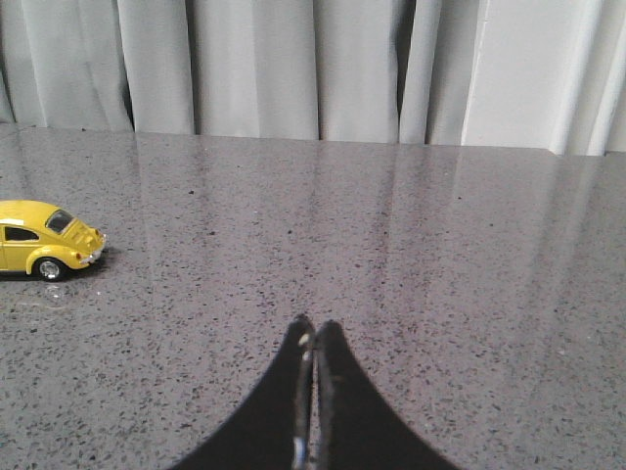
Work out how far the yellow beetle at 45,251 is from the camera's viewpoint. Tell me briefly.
About 11.8 inches.

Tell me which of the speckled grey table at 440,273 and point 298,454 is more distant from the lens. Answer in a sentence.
That would be the speckled grey table at 440,273.

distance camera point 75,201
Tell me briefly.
Around 16.7 inches.

